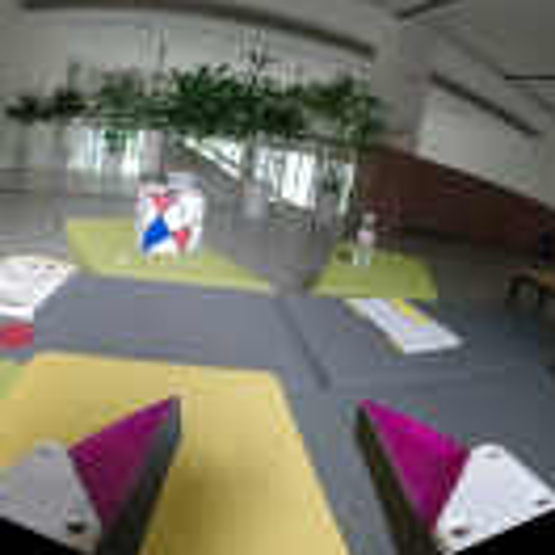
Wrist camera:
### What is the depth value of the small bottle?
1.52 m.

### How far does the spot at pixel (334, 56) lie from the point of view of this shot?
5.86 m.

